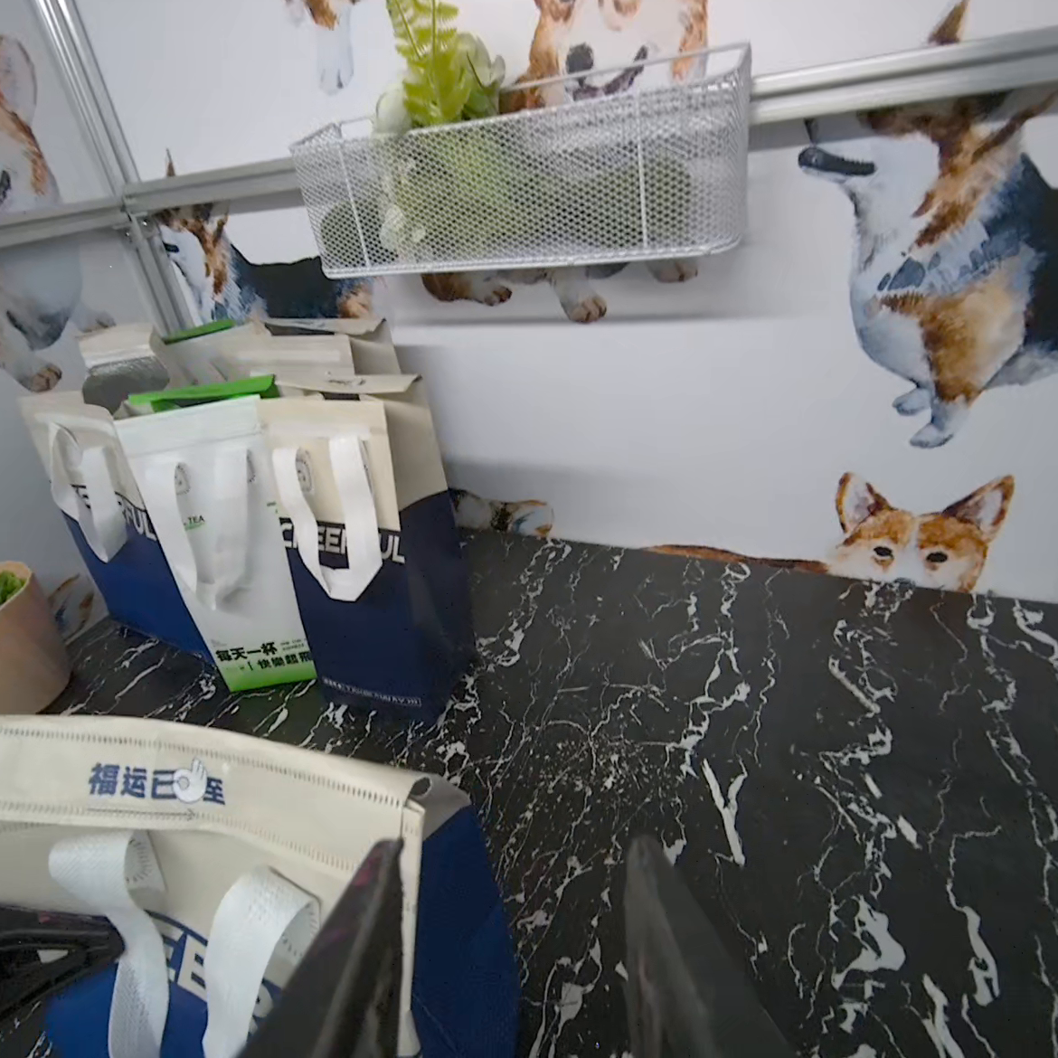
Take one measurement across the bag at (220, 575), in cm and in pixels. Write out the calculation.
Real span ≈ 26.5 cm
Edge pixels: (187, 407), (244, 690)
Span in the image = √((244 − 187)² + (690 − 407)²) = 289 px
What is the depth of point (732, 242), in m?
0.461
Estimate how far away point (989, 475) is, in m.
0.567
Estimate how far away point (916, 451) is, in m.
0.583
